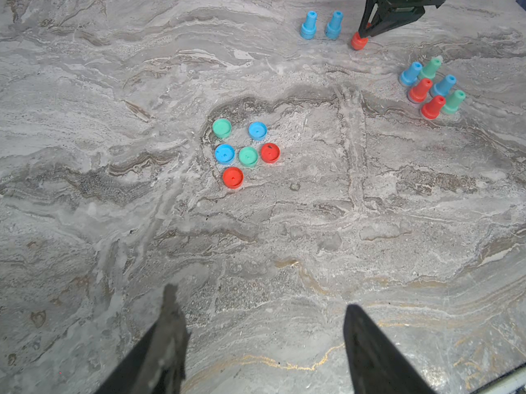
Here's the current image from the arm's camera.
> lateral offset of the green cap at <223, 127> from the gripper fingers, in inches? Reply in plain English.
About 2.3 inches left.
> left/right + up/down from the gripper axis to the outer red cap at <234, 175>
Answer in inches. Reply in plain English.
You'd move 1.5 inches left and 3.3 inches down.
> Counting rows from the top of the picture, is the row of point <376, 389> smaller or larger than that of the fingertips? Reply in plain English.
The row number is larger for point <376, 389>.
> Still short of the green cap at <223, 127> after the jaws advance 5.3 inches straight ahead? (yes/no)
yes
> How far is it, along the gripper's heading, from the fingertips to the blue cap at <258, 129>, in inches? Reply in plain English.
About 12.1 inches.
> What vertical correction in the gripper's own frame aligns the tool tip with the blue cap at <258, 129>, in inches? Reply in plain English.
It's 1.8 inches down in the gripper's frame.
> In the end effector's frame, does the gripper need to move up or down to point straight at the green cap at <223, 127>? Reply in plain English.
Go down.
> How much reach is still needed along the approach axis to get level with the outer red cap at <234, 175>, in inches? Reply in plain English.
9.8 inches in the pointing direction.
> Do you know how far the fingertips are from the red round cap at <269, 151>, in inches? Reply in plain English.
Looks like 11.4 inches.
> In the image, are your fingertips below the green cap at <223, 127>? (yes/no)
Yes.
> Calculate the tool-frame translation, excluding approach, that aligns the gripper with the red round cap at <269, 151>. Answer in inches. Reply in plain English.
It's 0.3 inches right and 2.6 inches down.
